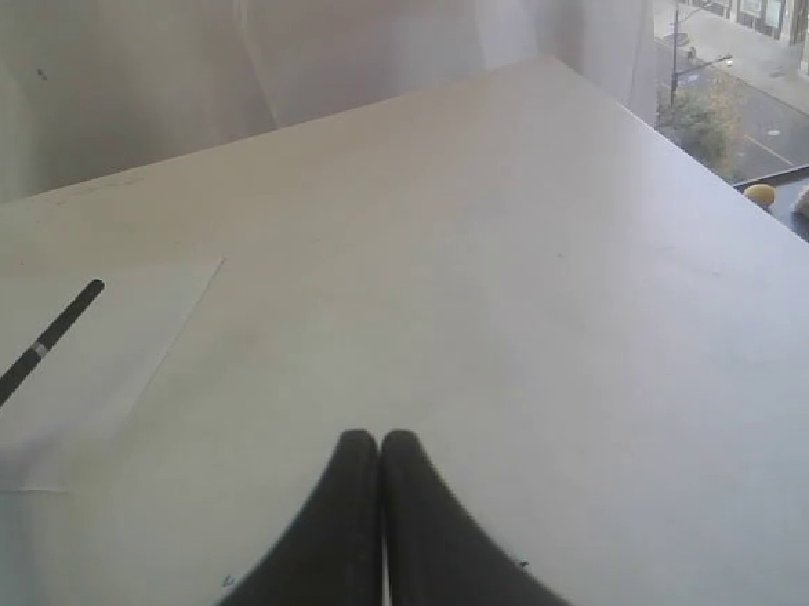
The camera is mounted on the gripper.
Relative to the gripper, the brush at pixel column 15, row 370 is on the left.
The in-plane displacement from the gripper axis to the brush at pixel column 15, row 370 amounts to 19cm to the left and 9cm down.
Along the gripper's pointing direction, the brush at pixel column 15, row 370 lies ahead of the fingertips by 24cm.
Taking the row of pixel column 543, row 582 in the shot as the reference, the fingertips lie above it.
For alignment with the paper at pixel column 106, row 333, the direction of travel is left.
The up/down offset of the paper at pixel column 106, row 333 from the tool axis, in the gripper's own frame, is 11cm down.
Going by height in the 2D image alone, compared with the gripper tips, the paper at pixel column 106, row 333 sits higher.
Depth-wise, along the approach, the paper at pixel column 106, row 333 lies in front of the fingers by 33cm.
